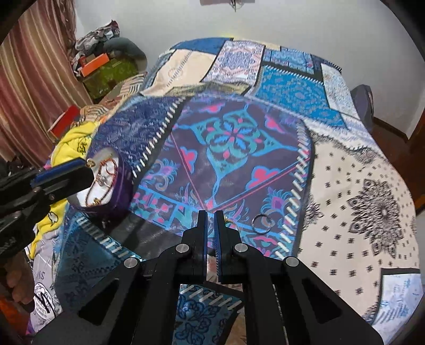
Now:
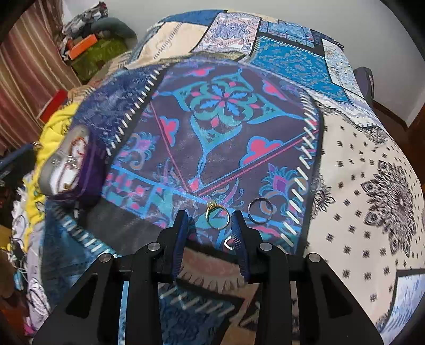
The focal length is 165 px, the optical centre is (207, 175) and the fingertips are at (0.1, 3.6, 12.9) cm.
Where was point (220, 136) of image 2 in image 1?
[230, 166]
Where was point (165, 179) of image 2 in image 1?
[185, 199]
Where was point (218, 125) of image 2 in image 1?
[228, 157]
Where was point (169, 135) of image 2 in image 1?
[188, 163]
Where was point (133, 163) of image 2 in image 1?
[158, 185]
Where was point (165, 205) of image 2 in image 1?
[186, 220]
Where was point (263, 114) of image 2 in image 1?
[264, 147]
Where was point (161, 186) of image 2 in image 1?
[183, 205]
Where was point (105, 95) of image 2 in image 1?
[126, 122]
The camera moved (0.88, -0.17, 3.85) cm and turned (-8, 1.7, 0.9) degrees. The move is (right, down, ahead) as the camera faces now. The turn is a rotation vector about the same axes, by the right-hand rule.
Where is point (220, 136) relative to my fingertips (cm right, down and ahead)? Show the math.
Match in image 1: (230, 166)
Lens distortion: small
Corrected for the turn = (230, 166) rotated by (8, -1.7, -0.9) degrees = (225, 142)
Shift in y = 142 - 136 = 6 px, too small to triangulate
Depth by eye ~ 14.3 cm
Right of the camera = (x - centre x) * depth / focal length = (220 - 207) * 14.3 / 165 = 1.1 cm
Down from the camera = (y - centre y) * depth / focal length = (136 - 175) * 14.3 / 165 = -3.4 cm
From the fingertips = (right, down, depth) - fingertips = (1.1, -3.4, 14.3) - (0.1, 3.6, 12.9) = (1.0, -7.0, 1.4) cm
Is that point where the fingertips would close? no
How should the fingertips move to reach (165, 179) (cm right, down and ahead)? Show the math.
Match in image 1: (185, 199)
Lens distortion: too large to triangulate
Depth by eye ~ 14.5 cm
Right of the camera = (x - centre x) * depth / focal length = (165 - 207) * 14.5 / 165 = -3.7 cm
Down from the camera = (y - centre y) * depth / focal length = (179 - 175) * 14.5 / 165 = 0.4 cm
From the fingertips = (right, down, depth) - fingertips = (-3.7, 0.4, 14.5) - (0.1, 3.6, 12.9) = (-3.8, -3.2, 1.6) cm
Is that point where the fingertips would close? no
